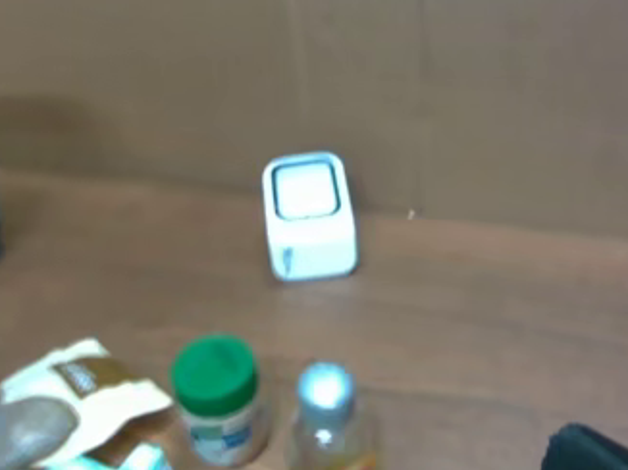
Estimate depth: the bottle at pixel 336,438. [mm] The depth is 347 millimeters.
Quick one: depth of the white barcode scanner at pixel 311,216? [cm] About 66.0 centimeters from the camera.
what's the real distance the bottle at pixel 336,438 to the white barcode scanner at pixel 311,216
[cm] Estimated: 33.8 centimeters.
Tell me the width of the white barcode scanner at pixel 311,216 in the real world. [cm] Looks like 8.9 centimeters.
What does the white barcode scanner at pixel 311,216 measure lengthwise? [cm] It measures roughly 14.0 centimeters.
